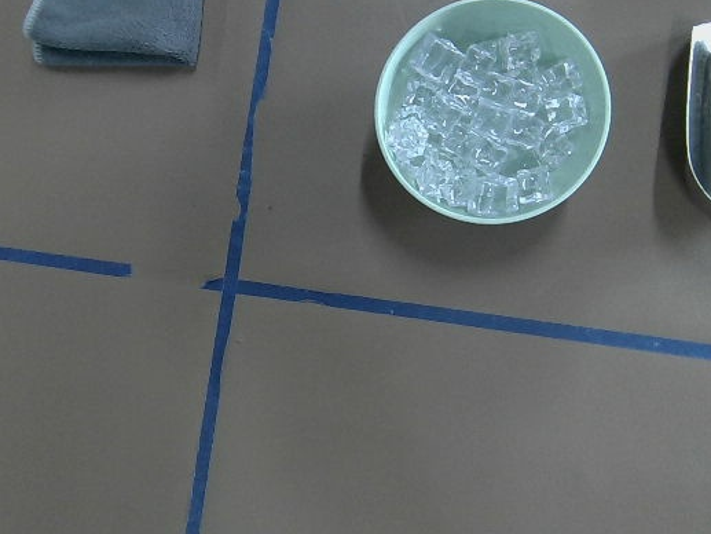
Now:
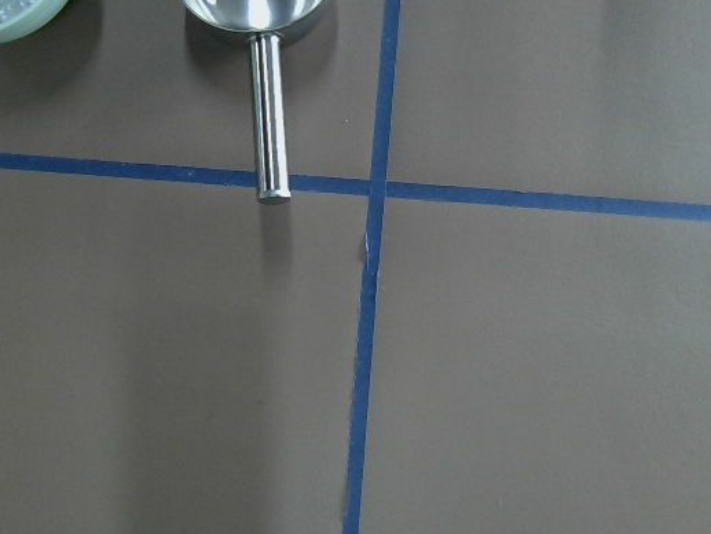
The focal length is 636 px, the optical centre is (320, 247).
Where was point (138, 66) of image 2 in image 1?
[604, 235]
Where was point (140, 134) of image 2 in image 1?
[606, 301]
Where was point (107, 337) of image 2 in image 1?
[569, 499]
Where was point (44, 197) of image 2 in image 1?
[507, 357]
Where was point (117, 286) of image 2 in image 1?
[579, 450]
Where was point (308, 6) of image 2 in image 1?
out of view
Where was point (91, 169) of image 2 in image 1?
[555, 333]
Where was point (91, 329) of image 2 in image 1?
[552, 490]
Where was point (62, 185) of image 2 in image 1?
[526, 346]
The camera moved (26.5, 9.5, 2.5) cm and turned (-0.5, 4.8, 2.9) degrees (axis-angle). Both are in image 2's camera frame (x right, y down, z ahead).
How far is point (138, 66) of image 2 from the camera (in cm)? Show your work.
Match in image 1: (604, 235)
Lens distortion: small
With the camera's turn undone = (604, 235) rotated by (0.5, -4.8, -2.9) degrees = (541, 217)
Shift in x = 541 - 138 = 403 px
Pixels from centre = 541 - 320 = 221 px
Depth = (focal length · move right - pixels from centre · move ahead) / shift = (636 · 26.5 - 221 · 2.5) / 403 = (16854 - 552.5) / 403 = 16301.5 / 403 = 40.5 cm
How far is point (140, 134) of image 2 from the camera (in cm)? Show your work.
Match in image 1: (606, 301)
Lens distortion: small
With the camera's turn undone = (606, 301) rotated by (0.5, -4.8, -2.9) degrees = (546, 281)
Shift in x = 546 - 140 = 406 px
Pixels from centre = 546 - 320 = 226 px
Depth = (focal length · move right - pixels from centre · move ahead) / shift = (636 · 26.5 - 226 · 2.5) / 406 = (16854 - 565) / 406 = 16289 / 406 = 40.1 cm
